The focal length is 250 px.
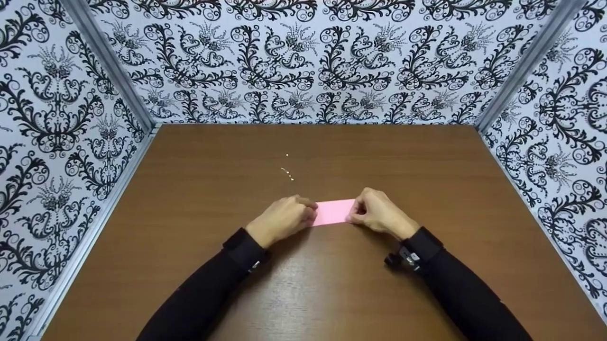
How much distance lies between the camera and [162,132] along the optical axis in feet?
2.775

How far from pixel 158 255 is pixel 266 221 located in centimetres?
39.6

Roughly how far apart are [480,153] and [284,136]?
0.631 metres

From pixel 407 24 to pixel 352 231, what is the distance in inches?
21.65

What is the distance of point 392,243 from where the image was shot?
584 mm

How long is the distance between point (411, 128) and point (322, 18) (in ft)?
1.616

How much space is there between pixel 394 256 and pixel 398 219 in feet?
0.281

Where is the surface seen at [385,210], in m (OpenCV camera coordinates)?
(0.182, 0.091, 0.541)

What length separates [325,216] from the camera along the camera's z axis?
2.083 feet

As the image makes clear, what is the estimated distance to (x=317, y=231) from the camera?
2.001ft

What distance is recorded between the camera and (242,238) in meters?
0.486

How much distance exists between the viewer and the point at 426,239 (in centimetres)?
48.6

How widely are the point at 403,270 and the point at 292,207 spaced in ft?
0.887

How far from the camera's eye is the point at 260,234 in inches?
19.22

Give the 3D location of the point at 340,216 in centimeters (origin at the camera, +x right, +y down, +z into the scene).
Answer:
(10.0, 12.4, 63.5)

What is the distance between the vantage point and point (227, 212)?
0.707 metres

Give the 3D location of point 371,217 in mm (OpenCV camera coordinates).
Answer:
(157, 110, 562)

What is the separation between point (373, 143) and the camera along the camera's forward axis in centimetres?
83.9
